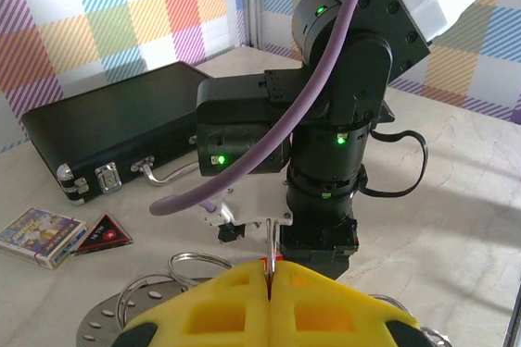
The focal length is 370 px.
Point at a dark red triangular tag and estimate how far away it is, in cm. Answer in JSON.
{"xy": [103, 234], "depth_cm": 43.4}
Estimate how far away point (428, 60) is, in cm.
75.1
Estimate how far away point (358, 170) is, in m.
0.280
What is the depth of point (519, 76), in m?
0.657
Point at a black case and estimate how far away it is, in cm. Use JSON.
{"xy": [115, 120], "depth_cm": 53.3}
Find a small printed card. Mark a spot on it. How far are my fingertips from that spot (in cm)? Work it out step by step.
Where the fingertips would meet: at (269, 283), depth ≈ 9.3 cm
Small printed card: at (39, 236), depth ≈ 41.9 cm
Forward = object depth - fingertip depth = 41.9 - 9.3 = 32.6 cm
Right of the fingertips ≈ -26.5 cm
Down from the fingertips ≈ 7.1 cm
Distance = sqrt(forward^2 + right^2 + down^2) = sqrt(32.6^2 + (-26.5)^2 + 7.1^2) = 42.6 cm
